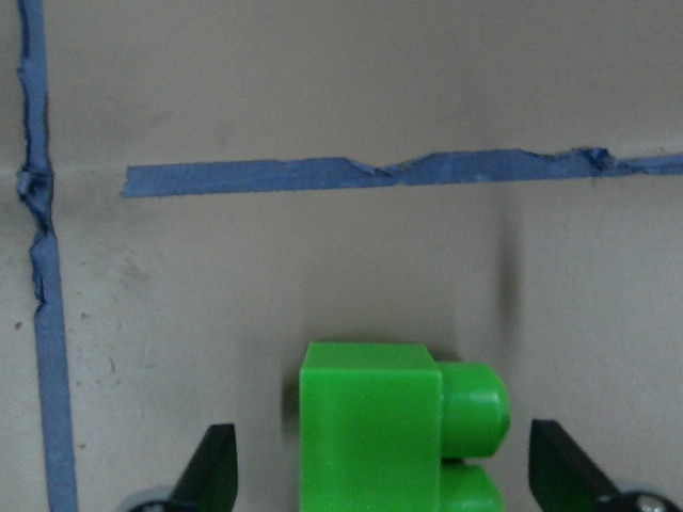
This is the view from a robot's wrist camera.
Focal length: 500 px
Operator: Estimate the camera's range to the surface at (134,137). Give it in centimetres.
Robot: 16.2 centimetres.
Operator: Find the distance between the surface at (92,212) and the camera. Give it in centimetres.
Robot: 16.4 centimetres.
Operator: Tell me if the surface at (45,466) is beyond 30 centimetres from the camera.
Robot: Nope.
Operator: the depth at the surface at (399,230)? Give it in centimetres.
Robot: 16.1 centimetres.
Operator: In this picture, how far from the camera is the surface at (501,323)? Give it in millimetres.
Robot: 162 millimetres.
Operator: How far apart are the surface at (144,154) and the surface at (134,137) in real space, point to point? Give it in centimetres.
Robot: 0.6 centimetres.
